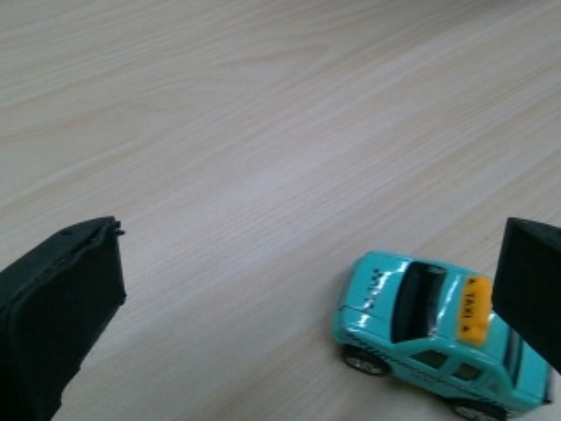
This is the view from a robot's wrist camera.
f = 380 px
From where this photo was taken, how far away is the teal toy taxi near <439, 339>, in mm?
Approx. 116mm.
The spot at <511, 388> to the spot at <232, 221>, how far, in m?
Approx. 0.114m.
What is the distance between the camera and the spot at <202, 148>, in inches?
Approx. 7.4in.
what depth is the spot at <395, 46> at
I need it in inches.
Approx. 9.4in.
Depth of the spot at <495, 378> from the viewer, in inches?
Approx. 4.5in.
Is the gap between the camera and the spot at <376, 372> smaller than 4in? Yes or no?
No.
